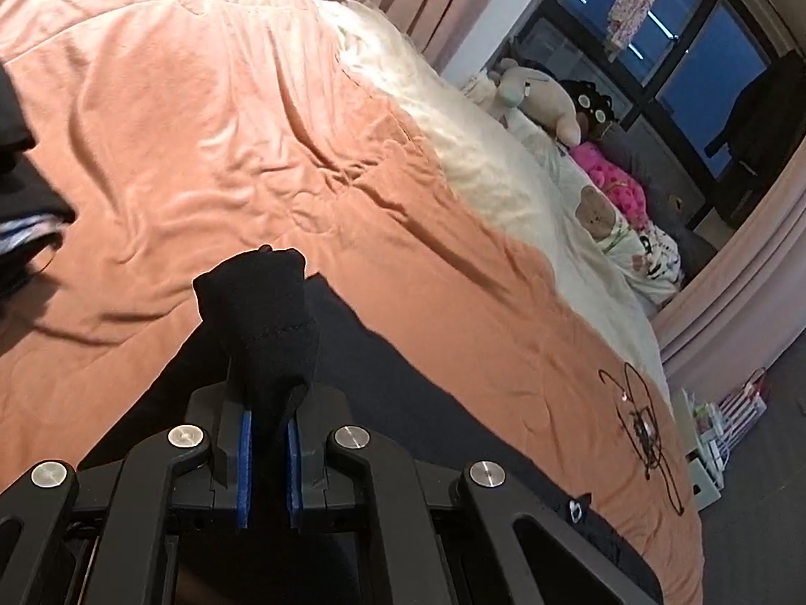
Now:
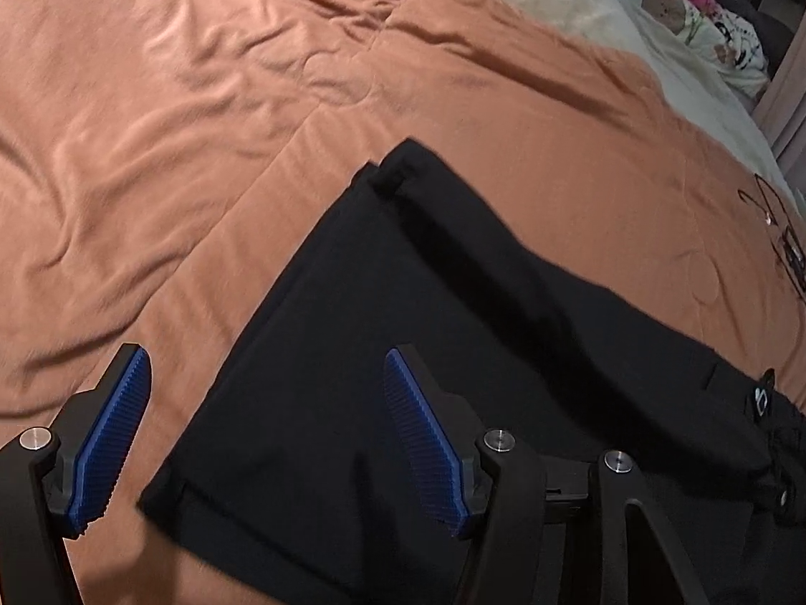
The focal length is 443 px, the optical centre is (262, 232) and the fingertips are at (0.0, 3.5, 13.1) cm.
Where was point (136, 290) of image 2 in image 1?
[171, 298]
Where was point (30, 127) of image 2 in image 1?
[116, 165]
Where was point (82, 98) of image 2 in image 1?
[151, 161]
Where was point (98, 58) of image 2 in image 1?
[168, 138]
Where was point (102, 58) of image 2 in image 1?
[171, 139]
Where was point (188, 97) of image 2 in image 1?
[216, 191]
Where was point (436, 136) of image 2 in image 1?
[362, 269]
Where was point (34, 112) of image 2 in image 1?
[119, 156]
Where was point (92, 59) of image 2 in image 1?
[164, 136]
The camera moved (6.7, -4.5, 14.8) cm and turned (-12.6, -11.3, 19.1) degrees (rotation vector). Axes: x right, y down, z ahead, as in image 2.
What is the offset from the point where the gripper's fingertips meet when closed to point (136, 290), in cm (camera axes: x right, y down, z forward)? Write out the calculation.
In image 1: (171, 298)
Lens distortion: small
Corrected for the turn = (171, 298) rotated by (12.6, 11.3, -19.1) degrees = (269, 212)
Disparity in x = 269 - 136 = 133 px
Pixels from centre = 269 - 262 = 7 px
Depth = (focal length * move right - pixels from centre * move ahead) / disparity = (443 * 6.7 - 7 * 14.8) / 133 = (2968.1 - 103.6) / 133 = 2864.5 / 133 = 21.5 cm
Right of the camera: about -6.3 cm
Down from the camera: about 2.9 cm
From the fingertips = (right, down, depth) - fingertips = (-6.3, 2.9, 21.5) - (0.0, 3.5, 13.1) = (-6.3, -0.6, 8.4) cm
Would the fingertips close on that exact spot? no
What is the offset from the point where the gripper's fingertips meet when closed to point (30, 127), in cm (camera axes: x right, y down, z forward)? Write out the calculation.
In image 1: (116, 165)
Lens distortion: too large to triangulate
Depth by eye: about 26.5 cm
Right of the camera: about -15.8 cm
Down from the camera: about -7.2 cm
From the fingertips = (right, down, depth) - fingertips = (-15.8, -7.2, 26.5) - (0.0, 3.5, 13.1) = (-15.8, -10.7, 13.4) cm
Would the fingertips close on that exact spot? no
